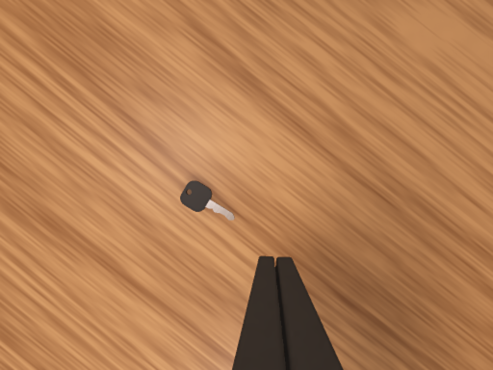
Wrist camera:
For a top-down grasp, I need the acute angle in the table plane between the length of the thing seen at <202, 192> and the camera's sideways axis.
31°
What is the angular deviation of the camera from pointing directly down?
2°
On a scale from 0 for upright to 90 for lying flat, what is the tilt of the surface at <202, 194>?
90°
